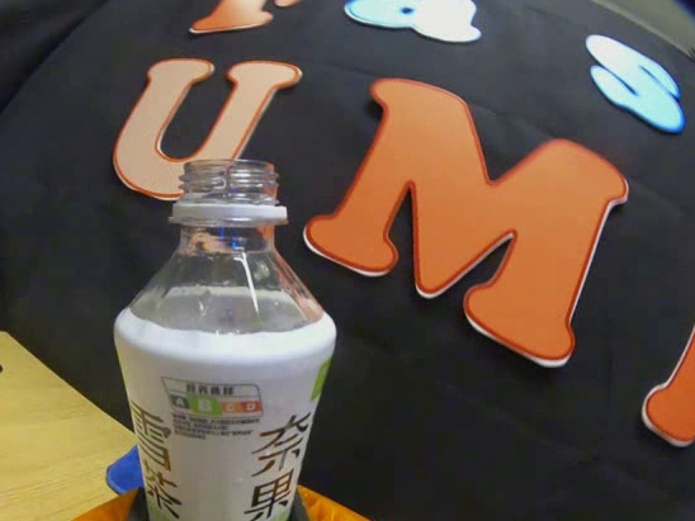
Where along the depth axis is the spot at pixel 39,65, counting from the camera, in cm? ~65.1 cm
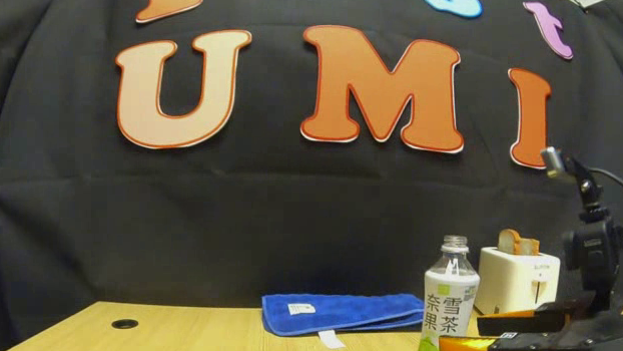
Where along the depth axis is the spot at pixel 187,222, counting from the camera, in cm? ~63.7 cm
